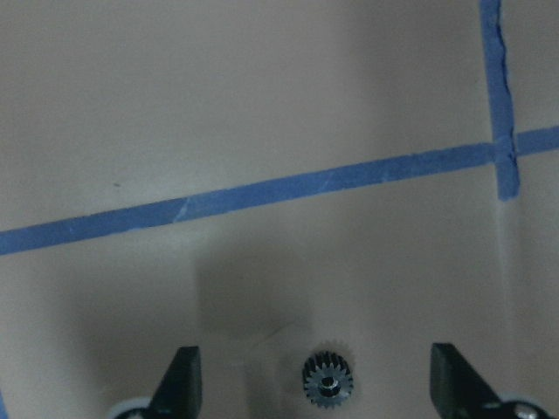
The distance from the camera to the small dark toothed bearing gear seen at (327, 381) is 7.1in.
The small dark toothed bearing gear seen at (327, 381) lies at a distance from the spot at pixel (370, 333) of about 1.1in.
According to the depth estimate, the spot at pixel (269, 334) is 7.1in from the camera.
